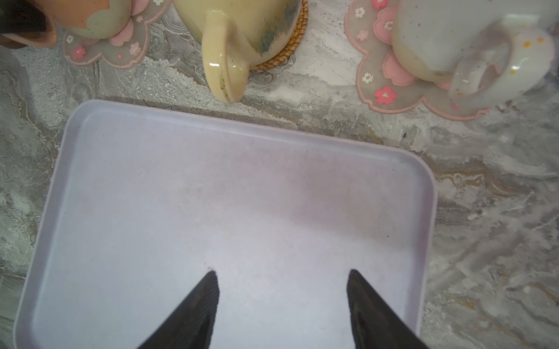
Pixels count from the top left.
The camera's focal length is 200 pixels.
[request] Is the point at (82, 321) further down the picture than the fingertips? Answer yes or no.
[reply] yes
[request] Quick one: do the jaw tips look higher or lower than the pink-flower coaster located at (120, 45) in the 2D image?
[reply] lower
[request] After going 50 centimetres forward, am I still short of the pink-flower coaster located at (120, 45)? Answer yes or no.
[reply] no
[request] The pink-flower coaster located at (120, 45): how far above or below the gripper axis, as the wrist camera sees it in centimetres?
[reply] 10.9 centimetres up
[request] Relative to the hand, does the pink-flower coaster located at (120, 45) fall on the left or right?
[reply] left
